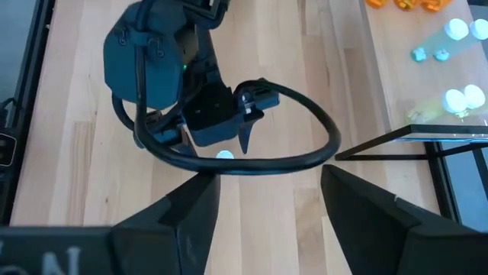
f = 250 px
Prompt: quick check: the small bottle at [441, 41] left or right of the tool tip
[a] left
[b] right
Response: b

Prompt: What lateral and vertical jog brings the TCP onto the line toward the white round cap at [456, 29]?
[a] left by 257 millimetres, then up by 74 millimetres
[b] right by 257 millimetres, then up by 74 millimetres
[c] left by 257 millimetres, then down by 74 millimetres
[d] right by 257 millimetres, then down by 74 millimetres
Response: b

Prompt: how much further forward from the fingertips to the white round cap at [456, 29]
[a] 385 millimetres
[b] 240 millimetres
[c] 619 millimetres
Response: b

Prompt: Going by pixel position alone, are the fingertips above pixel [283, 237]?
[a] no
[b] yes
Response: b

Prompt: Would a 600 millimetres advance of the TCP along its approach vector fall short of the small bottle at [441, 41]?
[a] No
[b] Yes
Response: a

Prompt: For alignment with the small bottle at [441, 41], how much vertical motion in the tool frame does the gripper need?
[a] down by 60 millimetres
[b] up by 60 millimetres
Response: b

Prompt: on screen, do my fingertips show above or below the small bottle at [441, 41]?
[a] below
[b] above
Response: a

